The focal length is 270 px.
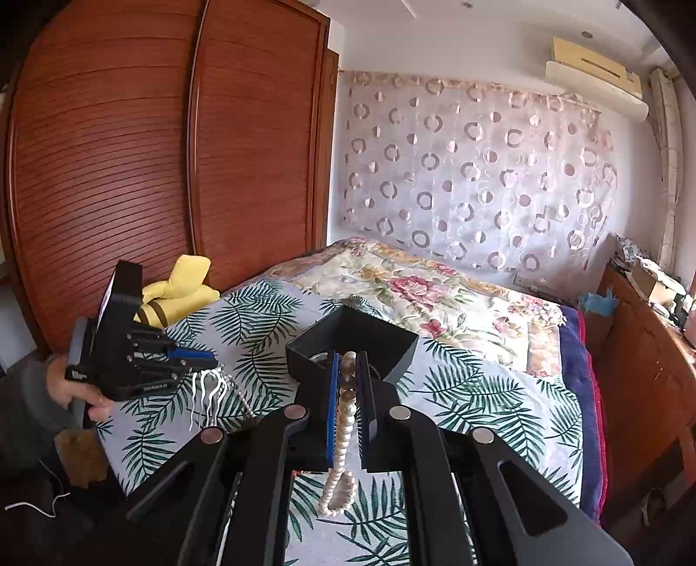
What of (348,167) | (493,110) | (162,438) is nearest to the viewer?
(162,438)

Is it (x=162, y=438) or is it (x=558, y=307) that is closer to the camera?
(x=162, y=438)

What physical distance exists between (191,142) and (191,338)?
74.5cm

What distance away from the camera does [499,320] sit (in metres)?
1.03

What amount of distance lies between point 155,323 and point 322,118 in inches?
51.18

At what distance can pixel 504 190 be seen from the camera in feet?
5.39

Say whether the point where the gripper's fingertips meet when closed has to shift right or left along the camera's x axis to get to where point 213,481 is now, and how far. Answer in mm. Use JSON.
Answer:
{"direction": "left", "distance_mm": 36}

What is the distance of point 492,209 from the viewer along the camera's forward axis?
1.75 meters

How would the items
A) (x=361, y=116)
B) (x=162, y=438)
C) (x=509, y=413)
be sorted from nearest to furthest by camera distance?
(x=162, y=438), (x=509, y=413), (x=361, y=116)

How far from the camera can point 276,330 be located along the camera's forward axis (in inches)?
17.54

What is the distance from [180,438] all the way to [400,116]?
7.644 feet

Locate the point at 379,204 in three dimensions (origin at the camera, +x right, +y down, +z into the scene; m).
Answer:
(0.286, -0.771, 2.227)

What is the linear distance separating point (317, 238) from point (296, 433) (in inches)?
64.35

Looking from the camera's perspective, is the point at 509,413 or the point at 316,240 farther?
the point at 316,240

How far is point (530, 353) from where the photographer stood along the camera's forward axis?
82.6 cm

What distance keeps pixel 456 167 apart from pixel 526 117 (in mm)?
731

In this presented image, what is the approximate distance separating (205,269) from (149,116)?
600mm

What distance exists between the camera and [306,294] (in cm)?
55.6

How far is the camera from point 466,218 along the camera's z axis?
1892 millimetres

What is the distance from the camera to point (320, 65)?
1.03 m

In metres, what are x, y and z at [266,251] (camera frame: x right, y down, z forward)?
(-0.396, -0.208, 1.277)

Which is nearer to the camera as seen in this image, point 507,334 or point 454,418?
point 454,418

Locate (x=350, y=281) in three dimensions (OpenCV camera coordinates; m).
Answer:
(0.018, -0.054, 1.218)

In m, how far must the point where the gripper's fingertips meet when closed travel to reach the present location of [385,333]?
0.26

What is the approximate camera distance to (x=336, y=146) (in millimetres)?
2191

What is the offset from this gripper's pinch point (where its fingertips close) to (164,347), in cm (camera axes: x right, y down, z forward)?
(-21.2, 2.5, 12.4)

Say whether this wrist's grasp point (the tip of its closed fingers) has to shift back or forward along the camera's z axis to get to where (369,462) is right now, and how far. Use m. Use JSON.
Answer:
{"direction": "back", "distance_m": 0.060}
